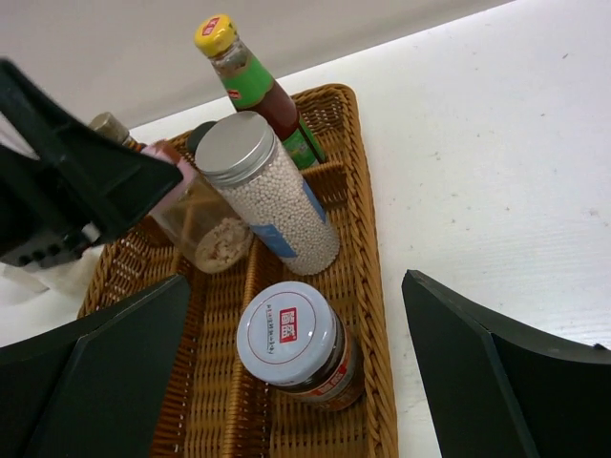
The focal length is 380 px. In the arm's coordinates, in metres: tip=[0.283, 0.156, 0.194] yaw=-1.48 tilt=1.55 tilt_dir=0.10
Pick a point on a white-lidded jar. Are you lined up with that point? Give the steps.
White-lidded jar: at (291, 339)
Where the gripper would land if lowered straight down: (373, 370)
Gap right in the picture ≈ -0.034 m
Gap up in the picture ≈ 0.008 m
Picture right, in the arm's axes = (cos(yaw), sin(yaw)) = (cos(-1.48), sin(-1.48)) = (0.091, -0.996)
Picture up, in the arm's axes = (-sin(yaw), cos(yaw)) = (0.996, 0.091)
Move = gap right · picture right + gap up · picture up = -0.034 · (0.091, -0.996) + 0.008 · (0.996, 0.091) = (0.005, 0.035) m
New position = tip + move = (0.283, 0.156) + (0.005, 0.035) = (0.288, 0.191) m
Length of the move = √(0.005² + 0.035²) = 0.035 m
Lined up (within 0.02 m)? 0.035 ≥ 0.02, so no
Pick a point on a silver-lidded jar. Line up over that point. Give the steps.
Silver-lidded jar: at (272, 191)
Where the gripper would land if lowered straight down: (373, 370)
Gap right in the picture ≈ -0.041 m
Gap up in the picture ≈ 0.109 m
Picture right, in the arm's axes = (cos(yaw), sin(yaw)) = (cos(-1.48), sin(-1.48)) = (0.091, -0.996)
Picture up, in the arm's axes = (-sin(yaw), cos(yaw)) = (0.996, 0.091)
Move = gap right · picture right + gap up · picture up = -0.041 · (0.091, -0.996) + 0.109 · (0.996, 0.091) = (0.105, 0.051) m
New position = tip + move = (0.283, 0.156) + (0.105, 0.051) = (0.388, 0.207) m
Length of the move = √(0.105² + 0.051²) = 0.117 m
Lined up before the move (within 0.02 m)? 0.117 ≥ 0.02, so no
